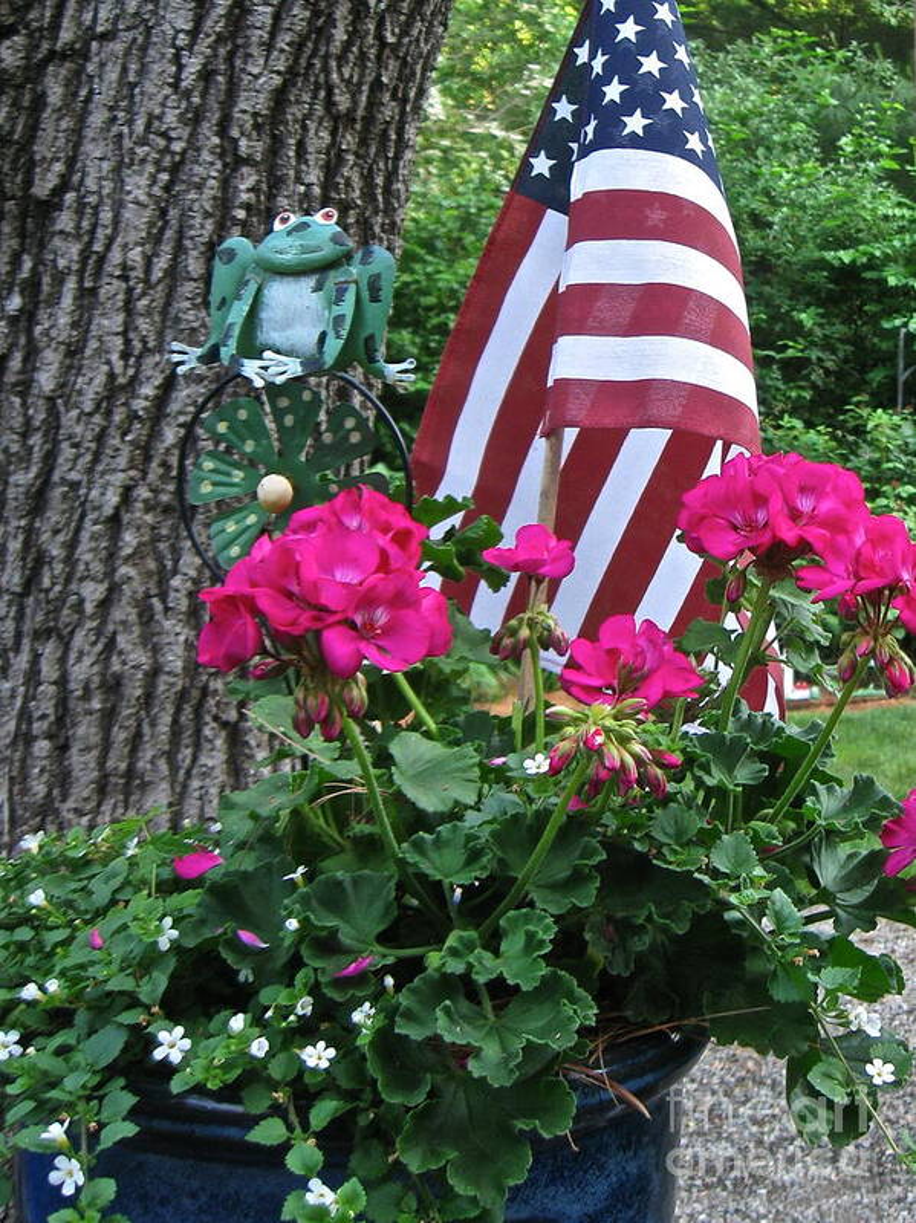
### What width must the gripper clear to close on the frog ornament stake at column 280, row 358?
approximately 11.0 centimeters

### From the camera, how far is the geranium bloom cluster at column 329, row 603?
approximately 73.1 centimeters

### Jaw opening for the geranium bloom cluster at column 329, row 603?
approximately 9.4 centimeters

